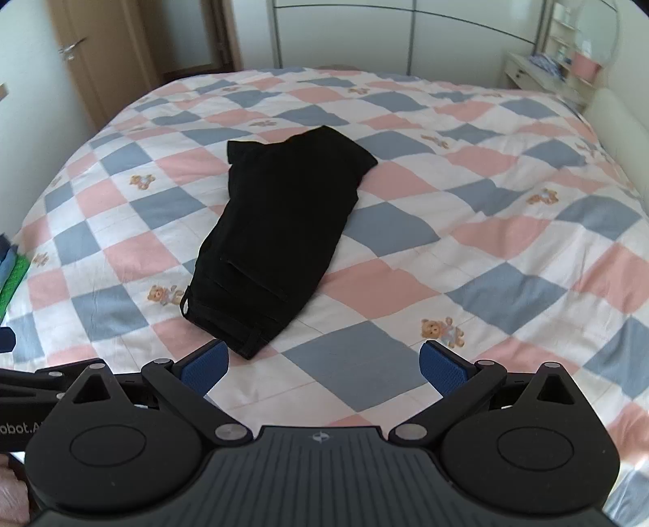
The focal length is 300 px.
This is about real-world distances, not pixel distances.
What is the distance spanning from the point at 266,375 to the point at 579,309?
0.460 meters

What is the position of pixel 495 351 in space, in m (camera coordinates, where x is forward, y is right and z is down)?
(0.362, 0.235, 0.103)

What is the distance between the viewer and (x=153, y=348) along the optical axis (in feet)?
1.276

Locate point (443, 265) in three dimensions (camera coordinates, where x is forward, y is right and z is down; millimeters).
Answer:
(452, 186, -18)

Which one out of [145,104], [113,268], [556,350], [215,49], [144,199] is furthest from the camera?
[215,49]

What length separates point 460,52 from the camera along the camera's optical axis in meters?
1.282

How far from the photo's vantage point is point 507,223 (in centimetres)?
47.4

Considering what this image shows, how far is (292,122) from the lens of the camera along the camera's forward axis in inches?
28.12

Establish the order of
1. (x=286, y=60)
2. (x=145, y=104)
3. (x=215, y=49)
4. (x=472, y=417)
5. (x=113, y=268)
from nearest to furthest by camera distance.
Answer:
(x=472, y=417), (x=113, y=268), (x=145, y=104), (x=286, y=60), (x=215, y=49)

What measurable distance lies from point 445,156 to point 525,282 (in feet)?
1.180

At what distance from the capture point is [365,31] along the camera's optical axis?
4.353ft

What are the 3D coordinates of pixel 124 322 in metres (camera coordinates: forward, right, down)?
(0.416, -0.328, 0.076)

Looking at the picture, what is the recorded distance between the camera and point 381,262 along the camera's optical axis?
466mm

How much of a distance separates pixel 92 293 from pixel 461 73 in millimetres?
2010

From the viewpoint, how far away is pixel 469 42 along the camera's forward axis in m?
1.211

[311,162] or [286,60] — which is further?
[286,60]

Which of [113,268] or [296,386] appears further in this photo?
[113,268]

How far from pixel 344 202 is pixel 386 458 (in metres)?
0.513

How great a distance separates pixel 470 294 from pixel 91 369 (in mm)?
450

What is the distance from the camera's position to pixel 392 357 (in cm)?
38.2

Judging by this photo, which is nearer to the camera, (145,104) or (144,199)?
(144,199)

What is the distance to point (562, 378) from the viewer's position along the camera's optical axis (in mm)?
67

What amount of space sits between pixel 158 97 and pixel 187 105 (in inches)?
9.98
